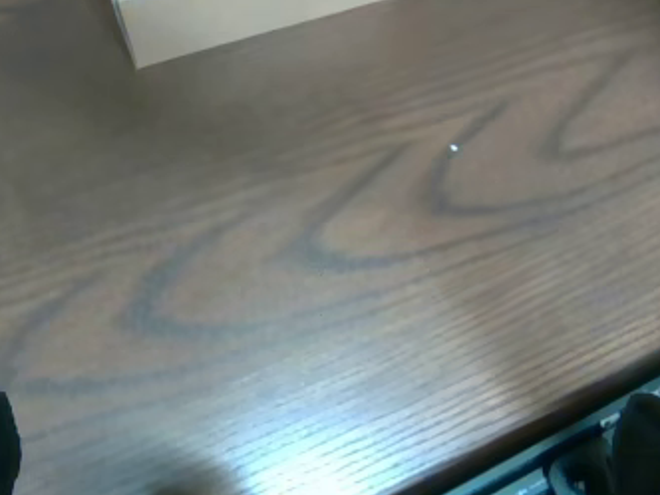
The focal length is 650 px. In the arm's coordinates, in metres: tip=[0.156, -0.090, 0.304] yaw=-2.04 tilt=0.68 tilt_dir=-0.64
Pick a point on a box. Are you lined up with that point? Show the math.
Box: at (199, 12)
Where the gripper would land if lowered vertically: (235, 361)
Error right in the picture ~ -0.029 m
Error up in the picture ~ 0.199 m
Picture right, in the arm's axes = (cos(yaw), sin(yaw)) = (cos(-2.04), sin(-2.04)) = (-0.452, -0.892)
Picture up, in the arm's axes = (-sin(yaw), cos(yaw)) = (0.892, -0.452)
Move = error right * picture right + error up * picture up = -0.029 * (-0.452, -0.892) + 0.199 * (0.892, -0.452) = (0.191, -0.064) m
Target = tip + move = (0.156, -0.090) + (0.191, -0.064) = (0.347, -0.154) m
Length of the move = sqrt(0.191**2 + (-0.064)**2) = 0.201 m
Lined up (within 0.02 m)? 0.201 >= 0.02, so no
